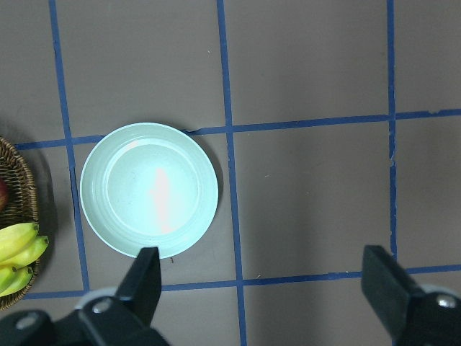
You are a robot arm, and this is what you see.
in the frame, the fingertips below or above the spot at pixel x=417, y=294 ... above
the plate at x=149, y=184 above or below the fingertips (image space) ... above
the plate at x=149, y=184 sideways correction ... left: 148 mm
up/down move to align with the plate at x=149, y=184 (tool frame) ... down: 49 mm
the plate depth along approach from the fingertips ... 333 mm
